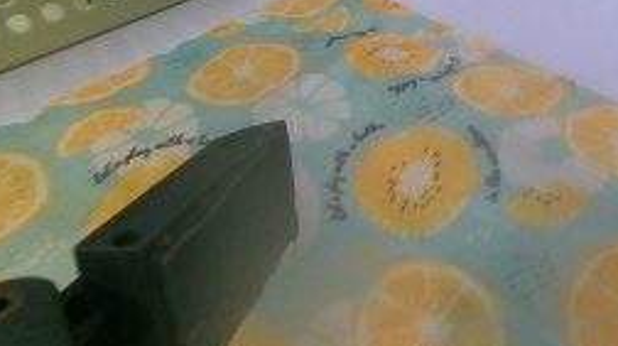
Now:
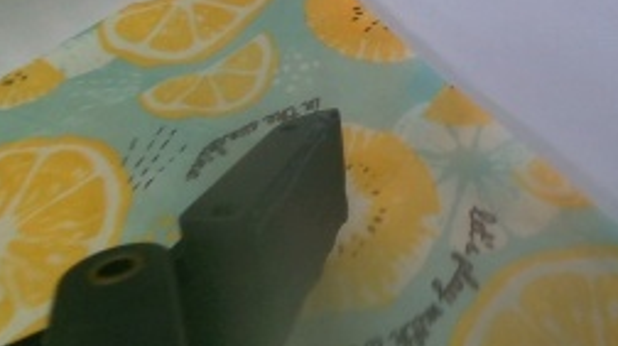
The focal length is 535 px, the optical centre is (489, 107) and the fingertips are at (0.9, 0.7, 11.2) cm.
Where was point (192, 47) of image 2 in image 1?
[309, 13]
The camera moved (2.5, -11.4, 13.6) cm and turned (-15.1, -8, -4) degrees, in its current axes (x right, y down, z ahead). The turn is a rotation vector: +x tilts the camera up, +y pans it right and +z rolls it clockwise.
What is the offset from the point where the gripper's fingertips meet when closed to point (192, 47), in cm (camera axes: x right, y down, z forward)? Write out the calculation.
Match in image 1: (309, 13)
Lens distortion: small
With the camera's turn undone = (309, 13) rotated by (15.1, 8, 4) degrees = (390, -147)
Disparity in x = 390 - 192 = 198 px
Pixels from centre = 390 - 489 = -99 px
Depth = (focal length * move right - pixels from centre * move ahead) / disparity = (535 * 2.5 - (-99) * 13.6) / 198 = (1337.5 - (-1346.4)) / 198 = 2683.9 / 198 = 13.6 cm
Right of the camera = (x - centre x) * depth / focal length = (192 - 489) * 13.6 / 535 = -7.5 cm
Down from the camera = (y - centre y) * depth / focal length = (47 - 107) * 13.6 / 535 = -1.5 cm
Offset = (right, down, depth) - fingertips = (-7.5, -1.5, 13.6) - (0.9, 0.7, 11.2) = (-8.4, -2.2, 2.4) cm
Between the fingers? no
